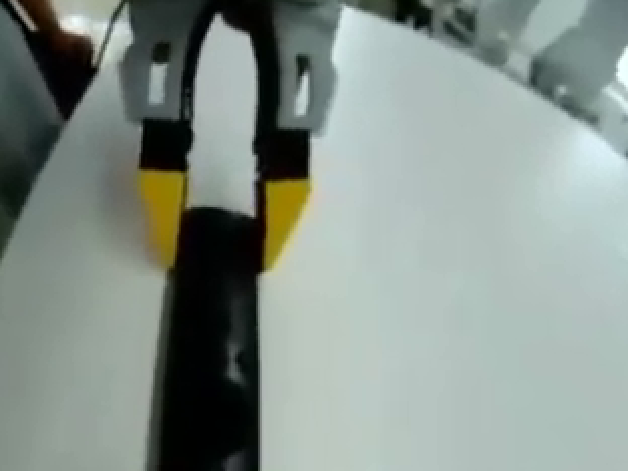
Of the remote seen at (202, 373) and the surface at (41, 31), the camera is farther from the surface at (41, 31).
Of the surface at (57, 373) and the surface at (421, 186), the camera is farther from the surface at (421, 186).
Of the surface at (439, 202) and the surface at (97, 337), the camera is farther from the surface at (439, 202).
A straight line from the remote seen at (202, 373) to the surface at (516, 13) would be 295.0 centimetres long.
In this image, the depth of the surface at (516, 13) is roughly 226.5 centimetres.
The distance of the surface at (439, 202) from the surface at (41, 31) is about 98.4 centimetres.
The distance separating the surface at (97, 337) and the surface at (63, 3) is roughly 277.5 centimetres.
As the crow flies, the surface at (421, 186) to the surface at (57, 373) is 27.4 centimetres.
